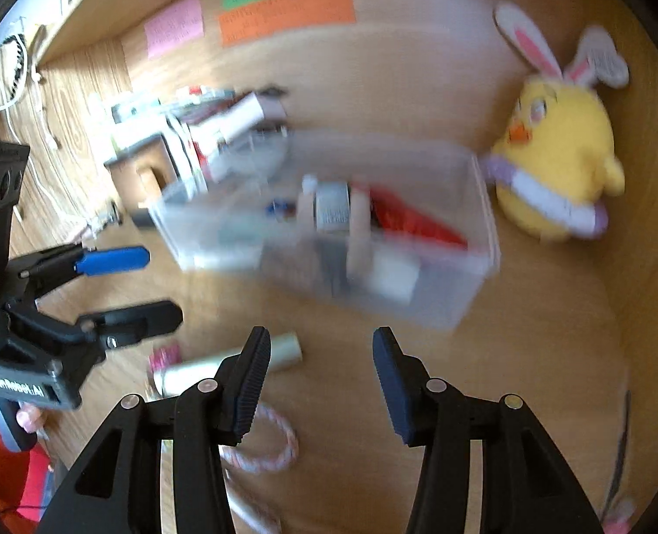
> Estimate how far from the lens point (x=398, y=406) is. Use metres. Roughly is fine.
0.07 m.
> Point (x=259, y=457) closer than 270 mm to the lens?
Yes.
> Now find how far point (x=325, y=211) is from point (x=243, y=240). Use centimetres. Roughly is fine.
7 cm.
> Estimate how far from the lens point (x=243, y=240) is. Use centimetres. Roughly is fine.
18 cm.
